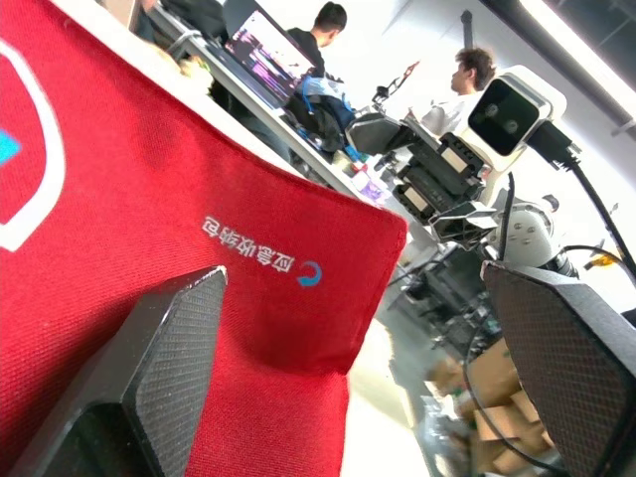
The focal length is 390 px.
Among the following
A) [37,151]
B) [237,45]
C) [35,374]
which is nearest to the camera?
[35,374]

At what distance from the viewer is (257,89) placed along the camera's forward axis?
1092 mm

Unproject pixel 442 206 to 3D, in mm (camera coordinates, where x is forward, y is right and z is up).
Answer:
(265, 84, 23)

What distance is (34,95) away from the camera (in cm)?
9.8

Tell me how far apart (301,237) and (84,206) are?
6.2 centimetres

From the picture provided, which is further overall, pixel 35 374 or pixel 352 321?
pixel 352 321

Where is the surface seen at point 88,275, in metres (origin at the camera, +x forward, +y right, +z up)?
(0.083, -0.050, -0.008)

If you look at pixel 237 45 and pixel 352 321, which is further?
pixel 237 45

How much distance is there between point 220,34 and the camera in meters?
1.127

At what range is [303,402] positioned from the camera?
0.111 m

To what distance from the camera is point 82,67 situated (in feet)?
0.370

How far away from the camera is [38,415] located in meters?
0.066

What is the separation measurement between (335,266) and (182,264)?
1.90 inches

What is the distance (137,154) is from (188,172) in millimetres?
15

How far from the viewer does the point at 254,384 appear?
0.106 metres

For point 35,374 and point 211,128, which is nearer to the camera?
point 35,374

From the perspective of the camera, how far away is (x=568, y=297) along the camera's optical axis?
0.070m

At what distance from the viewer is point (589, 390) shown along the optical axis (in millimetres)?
63

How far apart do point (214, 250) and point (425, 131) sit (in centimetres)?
20.4

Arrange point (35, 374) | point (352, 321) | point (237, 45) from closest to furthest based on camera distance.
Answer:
point (35, 374)
point (352, 321)
point (237, 45)

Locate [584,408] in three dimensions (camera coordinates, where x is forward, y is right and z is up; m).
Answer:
(0.064, 0.044, -0.028)

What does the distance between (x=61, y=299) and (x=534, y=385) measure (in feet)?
0.322

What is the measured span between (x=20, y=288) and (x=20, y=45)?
7.4 cm
